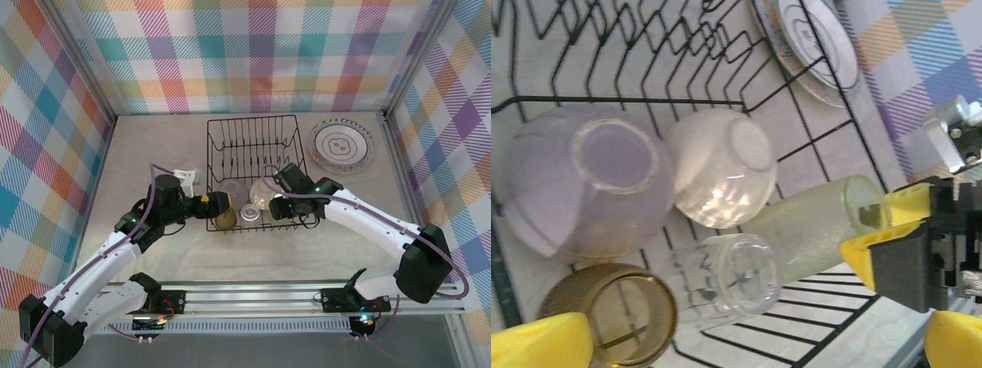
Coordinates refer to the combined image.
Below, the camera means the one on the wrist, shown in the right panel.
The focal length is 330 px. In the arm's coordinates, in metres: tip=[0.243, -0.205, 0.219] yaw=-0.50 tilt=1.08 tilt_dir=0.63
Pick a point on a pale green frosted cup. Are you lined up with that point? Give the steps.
Pale green frosted cup: pixel (811, 229)
Going straight down, the gripper lands at: (623, 349)
Error right in the picture ≈ 0.131 m
Error up in the picture ≈ 0.093 m
Picture right, in the arm's axes = (cos(yaw), sin(yaw)) = (cos(-0.50), sin(-0.50)) = (0.878, -0.479)
Picture up, in the arm's axes = (-sin(yaw), cos(yaw)) = (0.479, 0.878)
Move = error right * picture right + error up * picture up = 0.131 * (0.878, -0.479) + 0.093 * (0.479, 0.878) = (0.160, 0.019) m
Goal = tip + move = (0.243, -0.205) + (0.160, 0.019) = (0.403, -0.186) m
Length of the move = sqrt(0.160^2 + 0.019^2) = 0.161 m
Lined up (within 0.02 m)? 0.161 >= 0.02, so no
